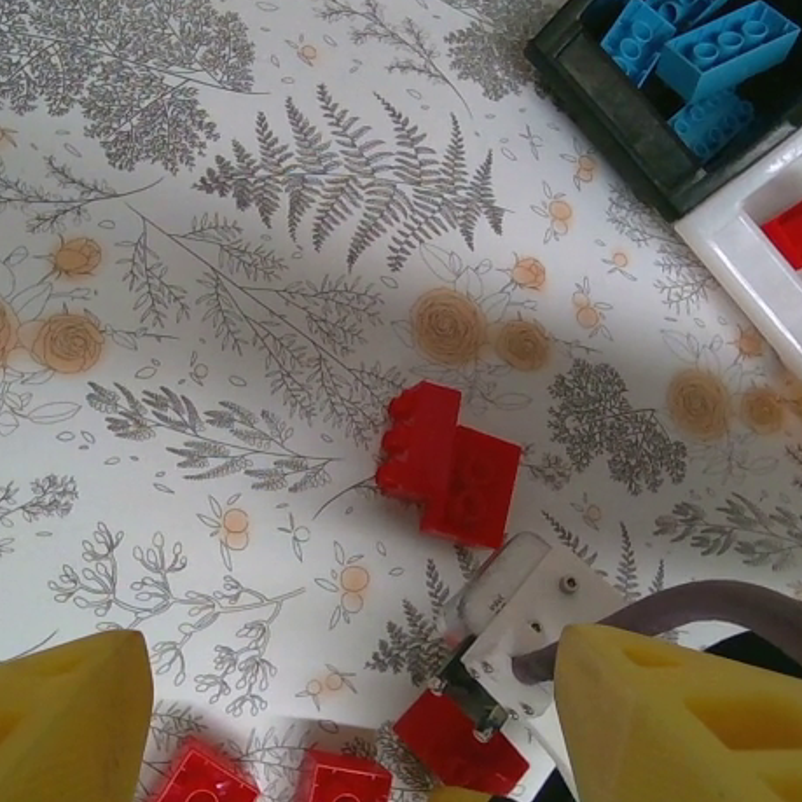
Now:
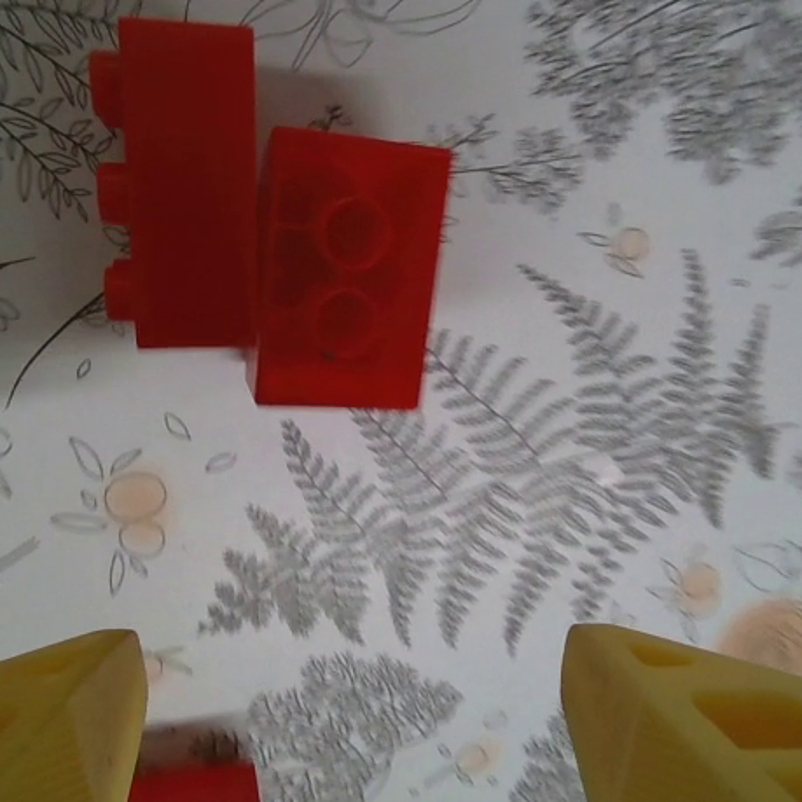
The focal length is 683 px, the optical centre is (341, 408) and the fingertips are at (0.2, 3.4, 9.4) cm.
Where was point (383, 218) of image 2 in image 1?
[492, 467]
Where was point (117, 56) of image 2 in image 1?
[416, 392]
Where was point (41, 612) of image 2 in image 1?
[294, 629]
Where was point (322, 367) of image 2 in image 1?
[462, 520]
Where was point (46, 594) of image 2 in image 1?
[299, 620]
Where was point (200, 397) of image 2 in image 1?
[394, 537]
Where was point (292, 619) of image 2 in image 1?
[413, 674]
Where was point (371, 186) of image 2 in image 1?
[490, 453]
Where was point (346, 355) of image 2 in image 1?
[470, 519]
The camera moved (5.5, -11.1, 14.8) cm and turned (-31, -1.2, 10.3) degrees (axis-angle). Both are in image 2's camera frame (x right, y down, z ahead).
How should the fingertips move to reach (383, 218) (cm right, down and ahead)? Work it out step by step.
Match in image 1: (492, 467)
Lens distortion: small
Corrected for the turn = (492, 467) rotated by (31, 1.2, -10.3) degrees = (499, 40)
Shift in y = 40 - 218 = -178 px
Pixels from centre = 40 - 408 = -368 px
Depth = (focal length * move down - pixels from centre * move ahead) / shift = (683 * (-11.1) - (-368) * 14.8) / (-178) = (-7581.3 - (-5446.4)) / (-178) = -2134.9 / (-178) = 12.0 cm
Right of the camera = (x - centre x) * depth / focal length = (383 - 341) * 12.0 / 683 = 0.7 cm
Down from the camera = (y - centre y) * depth / focal length = (218 - 408) * 12.0 / 683 = -3.3 cm
Offset = (right, down, depth) - fingertips = (0.7, -3.3, 12.0) - (0.2, 3.4, 9.4) = (0.5, -6.7, 2.6) cm
Between the fingers? no
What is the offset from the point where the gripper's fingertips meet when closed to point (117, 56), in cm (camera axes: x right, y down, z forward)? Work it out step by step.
Match in image 1: (416, 392)
Lens distortion: small
Corrected for the turn = (416, 392) rotated by (31, 1.2, -10.3) degrees = (403, -42)
Shift in x = 403 - 117 = 286 px
Pixels from centre = 403 - 341 = 62 px
Depth = (focal length * move right - pixels from centre * move ahead) / shift = (683 * 5.5 - 62 * 14.8) / 286 = (3756.5 - 917.6) / 286 = 2838.9 / 286 = 9.9 cm
Right of the camera = (x - centre x) * depth / focal length = (117 - 341) * 9.9 / 683 = -3.2 cm
Down from the camera = (y - centre y) * depth / focal length = (56 - 408) * 9.9 / 683 = -5.1 cm
Offset = (right, down, depth) - fingertips = (-3.2, -5.1, 9.9) - (0.2, 3.4, 9.4) = (-3.4, -8.5, 0.5) cm
Between the fingers? no
